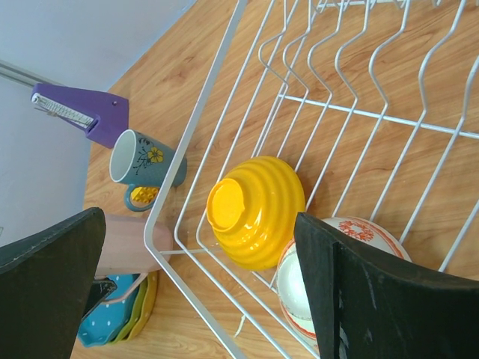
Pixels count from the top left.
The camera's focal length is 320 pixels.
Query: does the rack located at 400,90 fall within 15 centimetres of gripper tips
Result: no
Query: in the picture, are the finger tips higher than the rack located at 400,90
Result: No.
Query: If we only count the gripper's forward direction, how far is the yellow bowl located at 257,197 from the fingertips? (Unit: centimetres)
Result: Still 10.2 centimetres.
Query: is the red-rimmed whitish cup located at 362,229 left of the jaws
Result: no
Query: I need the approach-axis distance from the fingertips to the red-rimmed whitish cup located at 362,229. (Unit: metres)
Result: 0.043 metres ahead.
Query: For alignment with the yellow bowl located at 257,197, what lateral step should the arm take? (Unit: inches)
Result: 2.0 inches to the right to line up with the yellow bowl located at 257,197.
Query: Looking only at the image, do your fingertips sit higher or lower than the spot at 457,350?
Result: In the image, the fingertips appear higher than the spot at 457,350.
